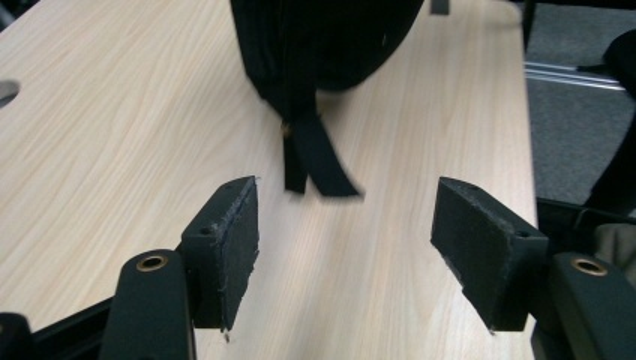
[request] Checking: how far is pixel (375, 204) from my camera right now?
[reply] 240 millimetres from the camera.
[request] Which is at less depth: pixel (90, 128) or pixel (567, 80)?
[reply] Closer: pixel (90, 128)
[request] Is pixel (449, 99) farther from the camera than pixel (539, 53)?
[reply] No.
